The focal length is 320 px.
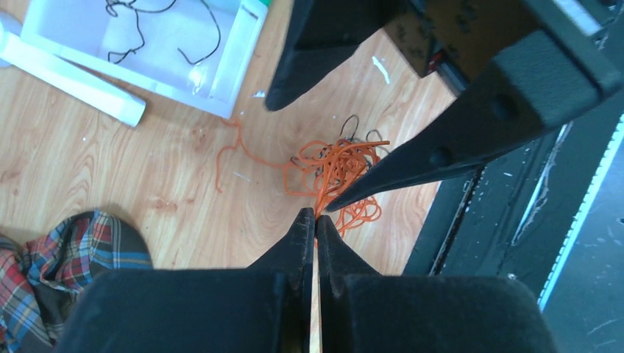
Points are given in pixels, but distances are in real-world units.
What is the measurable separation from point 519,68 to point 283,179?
30.2cm

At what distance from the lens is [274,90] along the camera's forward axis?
16.9 centimetres

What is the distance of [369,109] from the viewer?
0.354 metres

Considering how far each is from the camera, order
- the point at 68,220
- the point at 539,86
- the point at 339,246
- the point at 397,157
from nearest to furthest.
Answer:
the point at 539,86, the point at 339,246, the point at 397,157, the point at 68,220

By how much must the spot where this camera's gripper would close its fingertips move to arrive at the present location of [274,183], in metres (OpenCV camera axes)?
(-0.048, -0.014, 0.211)

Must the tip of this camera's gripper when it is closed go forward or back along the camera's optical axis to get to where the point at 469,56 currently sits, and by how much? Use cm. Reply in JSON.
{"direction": "back", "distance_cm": 4.2}

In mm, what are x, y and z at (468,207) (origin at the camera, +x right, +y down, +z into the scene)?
(172, 32, 362)

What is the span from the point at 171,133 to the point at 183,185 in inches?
2.39

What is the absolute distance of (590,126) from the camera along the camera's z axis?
0.348 m

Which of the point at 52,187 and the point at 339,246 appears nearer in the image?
the point at 339,246

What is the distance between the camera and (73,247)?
339 mm

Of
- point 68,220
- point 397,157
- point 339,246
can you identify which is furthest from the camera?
point 68,220

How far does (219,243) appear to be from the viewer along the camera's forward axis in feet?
1.201

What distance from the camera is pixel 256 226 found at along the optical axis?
36.4 centimetres

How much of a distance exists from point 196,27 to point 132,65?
0.271 feet

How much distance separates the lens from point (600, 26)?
0.239 ft

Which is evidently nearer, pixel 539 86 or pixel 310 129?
pixel 539 86

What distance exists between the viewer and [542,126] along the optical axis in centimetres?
7.0

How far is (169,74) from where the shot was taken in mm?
349

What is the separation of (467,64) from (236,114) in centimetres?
28.6

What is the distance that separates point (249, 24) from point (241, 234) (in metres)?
0.223

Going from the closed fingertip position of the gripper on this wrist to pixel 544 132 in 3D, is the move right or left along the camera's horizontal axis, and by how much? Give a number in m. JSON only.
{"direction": "right", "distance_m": 0.052}

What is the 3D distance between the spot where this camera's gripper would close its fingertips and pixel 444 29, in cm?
9.3

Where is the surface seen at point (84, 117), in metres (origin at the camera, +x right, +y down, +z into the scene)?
(-0.265, -0.071, 0.358)

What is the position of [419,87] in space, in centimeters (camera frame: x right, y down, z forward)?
(11.3, -10.3, 35.1)

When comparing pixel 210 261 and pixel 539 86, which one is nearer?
pixel 539 86

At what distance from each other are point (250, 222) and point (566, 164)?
36.1cm
